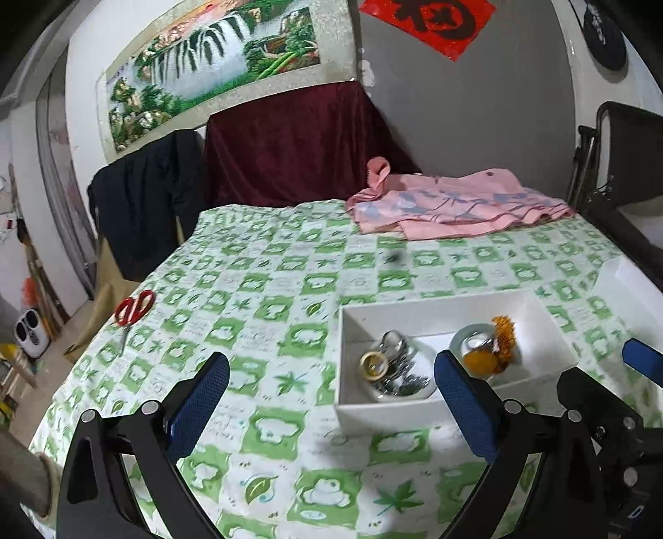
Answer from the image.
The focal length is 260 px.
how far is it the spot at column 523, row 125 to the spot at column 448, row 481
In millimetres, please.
918
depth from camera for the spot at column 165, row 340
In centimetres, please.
25.9
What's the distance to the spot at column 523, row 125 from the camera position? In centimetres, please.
52.1
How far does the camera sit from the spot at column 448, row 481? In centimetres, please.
11.5
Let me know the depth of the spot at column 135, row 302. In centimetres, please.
33.7
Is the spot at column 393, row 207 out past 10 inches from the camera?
Yes
